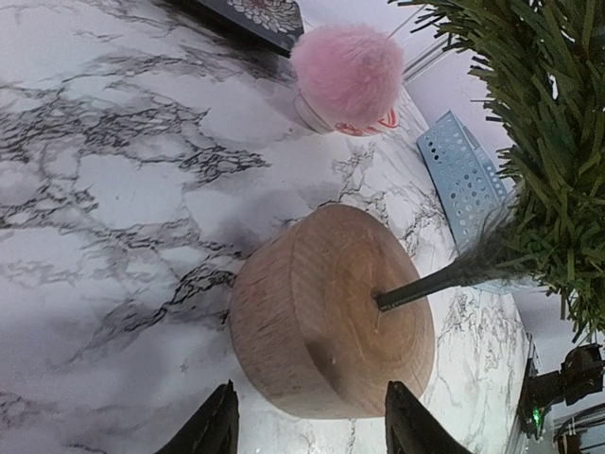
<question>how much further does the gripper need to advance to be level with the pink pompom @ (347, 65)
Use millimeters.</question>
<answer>176 millimeters ahead.</answer>
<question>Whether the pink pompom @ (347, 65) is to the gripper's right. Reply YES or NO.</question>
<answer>YES.</answer>
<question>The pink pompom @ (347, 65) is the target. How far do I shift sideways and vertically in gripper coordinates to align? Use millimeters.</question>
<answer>The gripper should go 26 millimeters right and 110 millimeters up.</answer>
